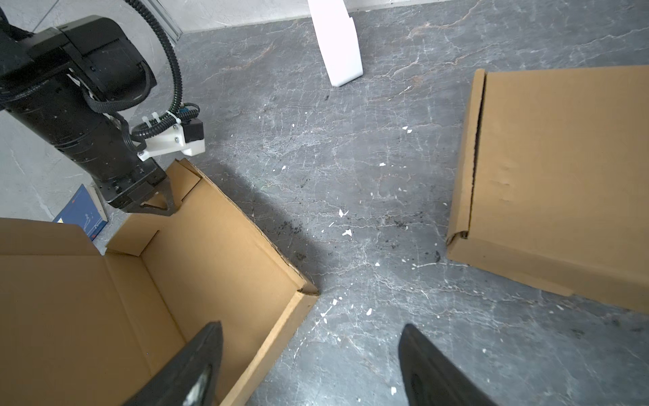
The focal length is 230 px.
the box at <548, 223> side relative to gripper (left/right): Right
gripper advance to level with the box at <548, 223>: 75 mm
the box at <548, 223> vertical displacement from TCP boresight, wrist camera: Up: 3 mm
